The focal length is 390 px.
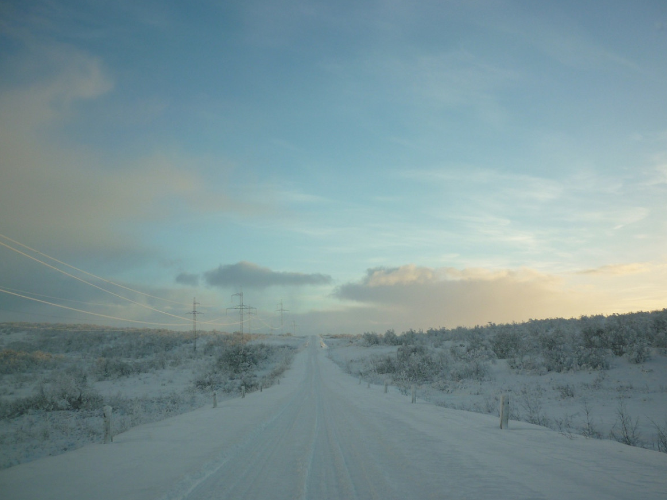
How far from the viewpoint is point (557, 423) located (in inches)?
496

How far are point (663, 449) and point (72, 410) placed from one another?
22015 mm

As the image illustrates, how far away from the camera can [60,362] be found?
33.3 metres

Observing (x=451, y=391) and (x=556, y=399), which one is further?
(x=451, y=391)

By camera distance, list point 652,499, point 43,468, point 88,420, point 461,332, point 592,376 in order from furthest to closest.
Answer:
point 461,332, point 592,376, point 88,420, point 43,468, point 652,499

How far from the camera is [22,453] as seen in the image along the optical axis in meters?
11.6

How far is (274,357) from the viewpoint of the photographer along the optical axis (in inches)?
2270

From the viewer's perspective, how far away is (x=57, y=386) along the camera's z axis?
2021cm

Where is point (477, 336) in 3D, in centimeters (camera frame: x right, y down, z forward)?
(1353, 805, 3628)

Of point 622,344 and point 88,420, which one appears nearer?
point 88,420

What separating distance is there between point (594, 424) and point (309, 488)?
35.2ft

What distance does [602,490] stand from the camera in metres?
5.54

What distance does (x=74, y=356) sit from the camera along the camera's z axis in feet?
132

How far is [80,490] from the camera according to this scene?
21.4 ft

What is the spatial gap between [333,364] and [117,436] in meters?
39.5

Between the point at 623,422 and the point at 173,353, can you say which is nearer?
the point at 623,422

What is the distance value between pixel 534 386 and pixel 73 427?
2098 centimetres

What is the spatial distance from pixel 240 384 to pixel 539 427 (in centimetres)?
2484

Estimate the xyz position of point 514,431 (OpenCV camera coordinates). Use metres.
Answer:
(4.71, 4.69, 10.06)

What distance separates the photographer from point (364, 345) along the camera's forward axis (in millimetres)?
63867

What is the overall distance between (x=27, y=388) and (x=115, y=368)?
326 inches

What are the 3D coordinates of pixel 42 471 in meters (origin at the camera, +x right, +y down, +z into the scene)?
(-5.81, 4.41, 7.84)

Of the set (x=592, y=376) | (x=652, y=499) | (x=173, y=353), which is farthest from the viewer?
(x=173, y=353)
